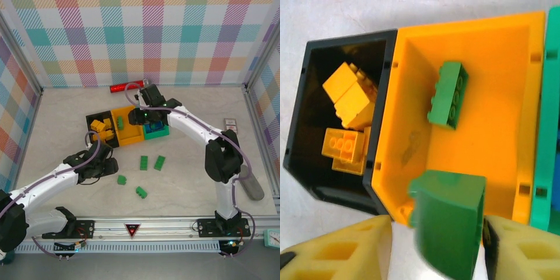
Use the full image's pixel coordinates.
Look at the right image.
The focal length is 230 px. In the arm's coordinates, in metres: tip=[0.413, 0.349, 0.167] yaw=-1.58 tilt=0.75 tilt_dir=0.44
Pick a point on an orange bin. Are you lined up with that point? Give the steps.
Orange bin: at (483, 26)
Going straight down, the gripper lands at: (437, 227)
Offset right in the image ≈ 0.015 m
Offset up in the image ≈ 0.135 m
Image right, in the arm's axes = (cos(yaw), sin(yaw)) = (cos(-1.58), sin(-1.58)) = (-0.009, -1.000)
Image up, in the arm's axes = (-sin(yaw), cos(yaw)) = (1.000, -0.009)
Move = offset right · image right + offset up · image up = 0.015 · (-0.009, -1.000) + 0.135 · (1.000, -0.009) = (0.135, -0.016) m
Target = tip + move = (0.413, 0.349) + (0.135, -0.016) = (0.548, 0.333) m
Distance to move = √(0.135² + (-0.016)²) = 0.136 m
Lined up (within 0.02 m)? 0.136 ≥ 0.02, so no
